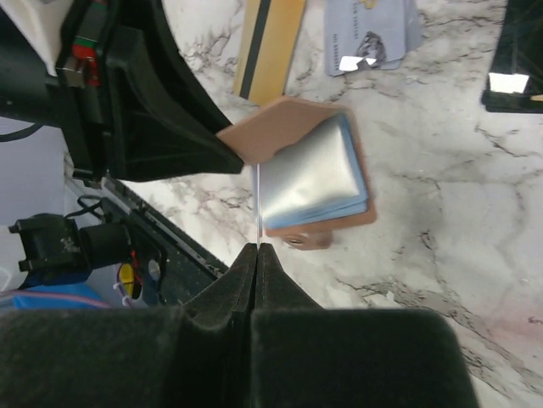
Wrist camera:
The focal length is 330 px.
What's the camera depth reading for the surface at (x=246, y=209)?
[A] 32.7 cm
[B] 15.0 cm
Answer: [A] 32.7 cm
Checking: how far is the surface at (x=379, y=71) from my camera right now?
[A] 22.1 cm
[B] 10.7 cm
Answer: [A] 22.1 cm
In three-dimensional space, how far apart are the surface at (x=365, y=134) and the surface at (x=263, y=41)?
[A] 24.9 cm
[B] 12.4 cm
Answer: [B] 12.4 cm
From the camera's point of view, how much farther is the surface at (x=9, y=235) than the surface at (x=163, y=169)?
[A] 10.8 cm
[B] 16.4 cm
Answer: [B] 16.4 cm
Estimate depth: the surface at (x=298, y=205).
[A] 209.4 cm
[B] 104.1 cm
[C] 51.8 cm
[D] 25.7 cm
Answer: [D] 25.7 cm
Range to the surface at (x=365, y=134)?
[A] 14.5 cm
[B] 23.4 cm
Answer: [B] 23.4 cm
